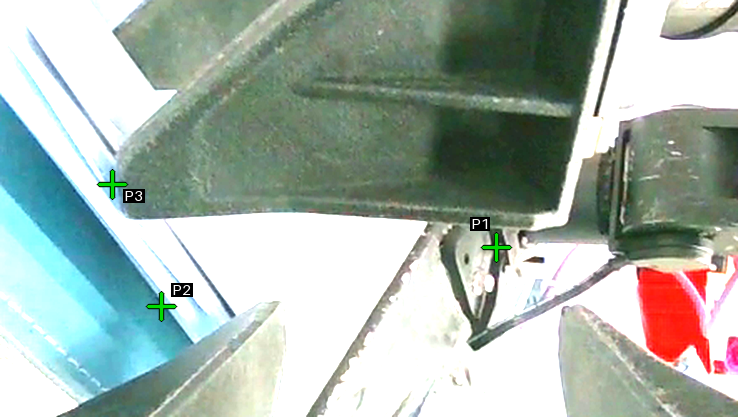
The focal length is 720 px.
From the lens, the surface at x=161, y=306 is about 13.9 centimeters away.
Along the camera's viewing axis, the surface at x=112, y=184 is 12.4 centimeters out.
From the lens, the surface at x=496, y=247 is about 43.0 centimeters away.
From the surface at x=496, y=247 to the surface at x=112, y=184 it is 33.0 centimeters.
